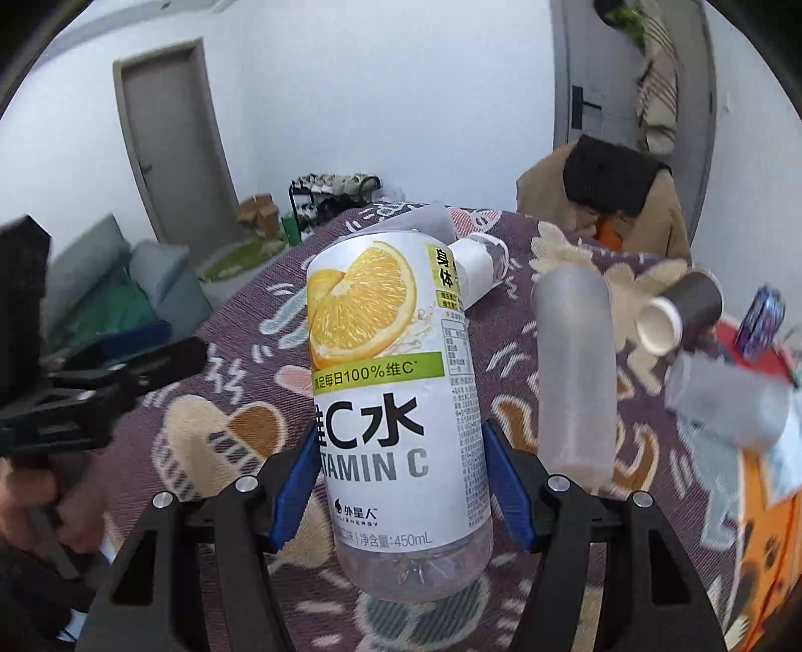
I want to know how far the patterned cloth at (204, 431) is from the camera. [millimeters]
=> 246 millimeters
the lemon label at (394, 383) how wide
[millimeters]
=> 54 millimeters
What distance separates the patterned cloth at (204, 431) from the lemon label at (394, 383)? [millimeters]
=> 256 millimeters
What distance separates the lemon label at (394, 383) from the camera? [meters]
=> 0.089 meters
